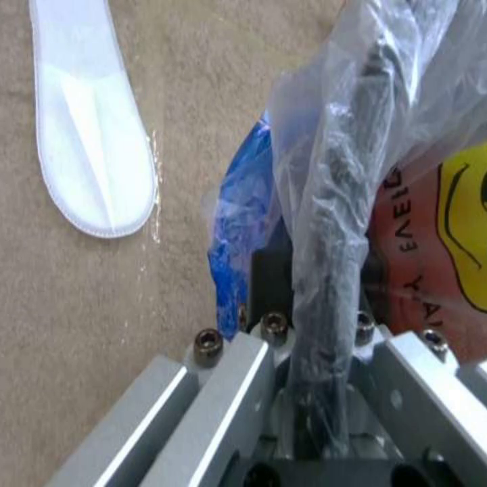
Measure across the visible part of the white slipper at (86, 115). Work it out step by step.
True size ≈ 10.2 cm
Endpoints: (37, 125), (135, 106)
Apparent size = sqrt((135 - 37)^2 + (125 - 106)^2) = 100 px
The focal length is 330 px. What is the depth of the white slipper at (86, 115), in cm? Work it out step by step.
Depth = focal length * true size / apparent size = 330 * 10.2 / 100 = 33.7 cm
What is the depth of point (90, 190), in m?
0.33
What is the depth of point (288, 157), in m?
0.12
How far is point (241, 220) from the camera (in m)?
0.17
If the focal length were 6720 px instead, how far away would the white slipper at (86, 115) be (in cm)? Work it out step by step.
Depth = focal length * true size / apparent size = 6720 * 10.2 / 100 = 685.4 cm
